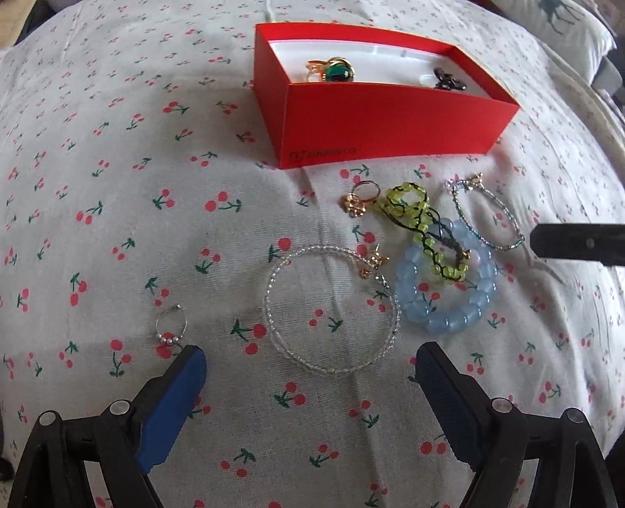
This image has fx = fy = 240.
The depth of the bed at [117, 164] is 139 millimetres.
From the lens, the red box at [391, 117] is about 142 millimetres away.
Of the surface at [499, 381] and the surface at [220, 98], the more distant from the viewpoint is the surface at [220, 98].
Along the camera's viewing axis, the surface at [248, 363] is 114 millimetres out.
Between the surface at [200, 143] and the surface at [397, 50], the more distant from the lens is the surface at [397, 50].
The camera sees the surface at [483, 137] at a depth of 178 millimetres.
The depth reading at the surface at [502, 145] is 203 millimetres.
